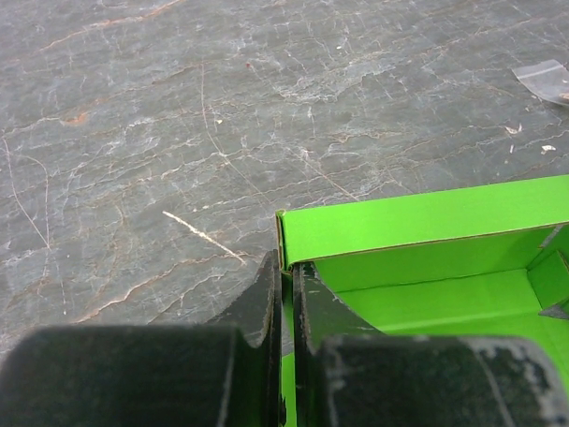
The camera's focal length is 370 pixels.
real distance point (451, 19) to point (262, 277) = 33 centimetres.
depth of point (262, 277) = 12 centimetres.
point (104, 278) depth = 22 centimetres.
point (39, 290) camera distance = 22 centimetres.
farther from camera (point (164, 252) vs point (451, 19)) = Point (451, 19).
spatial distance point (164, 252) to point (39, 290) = 7 centimetres.
